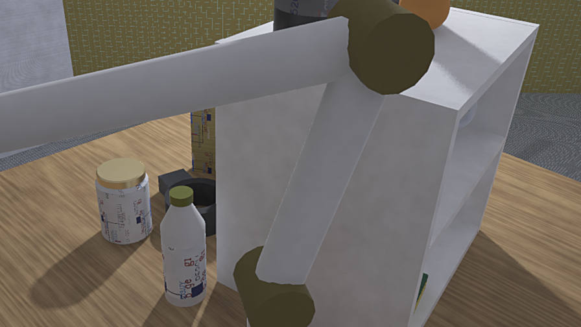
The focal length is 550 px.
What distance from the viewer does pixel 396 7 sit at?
15.39 inches

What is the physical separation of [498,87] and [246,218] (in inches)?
16.99

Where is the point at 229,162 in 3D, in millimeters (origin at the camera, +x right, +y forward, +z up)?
(-78, 696, 1)

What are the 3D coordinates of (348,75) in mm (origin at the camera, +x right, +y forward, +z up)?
(44, 412, 66)

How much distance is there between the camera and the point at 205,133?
40.32 inches

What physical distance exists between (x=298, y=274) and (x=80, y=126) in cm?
22.1

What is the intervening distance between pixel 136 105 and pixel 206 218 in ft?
1.584

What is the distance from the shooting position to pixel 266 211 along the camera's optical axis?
69.4 cm

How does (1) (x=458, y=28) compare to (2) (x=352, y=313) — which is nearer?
(2) (x=352, y=313)

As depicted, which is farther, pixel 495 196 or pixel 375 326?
pixel 495 196

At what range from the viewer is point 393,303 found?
2.103ft

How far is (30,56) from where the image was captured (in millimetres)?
2628

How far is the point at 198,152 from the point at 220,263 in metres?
0.315

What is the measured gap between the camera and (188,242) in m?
0.709

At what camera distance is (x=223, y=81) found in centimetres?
40.9

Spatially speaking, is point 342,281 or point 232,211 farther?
point 232,211

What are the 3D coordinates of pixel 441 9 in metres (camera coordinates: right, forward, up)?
(0.188, 0.682, 0.191)

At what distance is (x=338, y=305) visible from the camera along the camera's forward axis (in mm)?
693

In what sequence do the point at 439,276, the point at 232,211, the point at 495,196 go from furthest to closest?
1. the point at 495,196
2. the point at 439,276
3. the point at 232,211

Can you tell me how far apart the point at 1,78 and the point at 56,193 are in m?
1.895

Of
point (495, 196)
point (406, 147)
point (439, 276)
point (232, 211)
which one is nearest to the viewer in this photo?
point (406, 147)

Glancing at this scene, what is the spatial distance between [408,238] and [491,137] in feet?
1.117

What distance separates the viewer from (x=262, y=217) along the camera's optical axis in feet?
2.308
